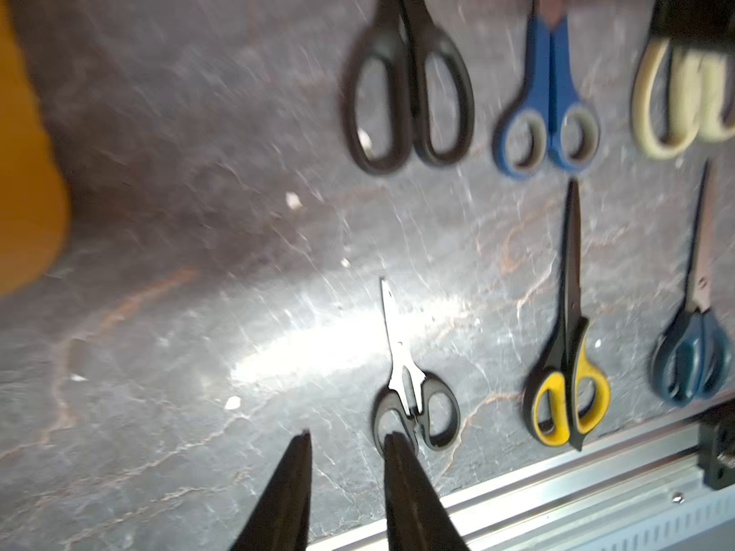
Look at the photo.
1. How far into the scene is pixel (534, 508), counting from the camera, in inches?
10.0 in
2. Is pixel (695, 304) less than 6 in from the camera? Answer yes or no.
No
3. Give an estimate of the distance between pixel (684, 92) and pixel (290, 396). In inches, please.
11.6 in
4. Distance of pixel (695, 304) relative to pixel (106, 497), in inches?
16.3 in
